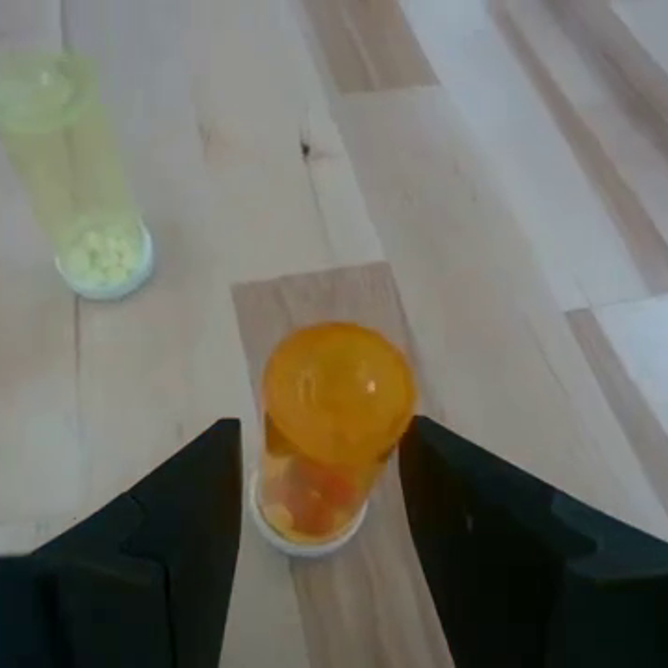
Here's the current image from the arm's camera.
[request] For someone standing across from the camera and looking straight back at it, is the small orange translucent pill bottle seen at <336, 383> to the left or right of the pale yellow pill bottle seen at <43, 93>?
[reply] left
[request] Which way would a fan aimed from the small orange translucent pill bottle seen at <336, 383> at the pale yellow pill bottle seen at <43, 93> push the air, left or right as seen by the camera?
[reply] left
[request] Sweeping a ruler's edge bottom-to-top across the picture, which object does it meet first, the small orange translucent pill bottle seen at <336, 383> or the pale yellow pill bottle seen at <43, 93>?
[reply] the small orange translucent pill bottle
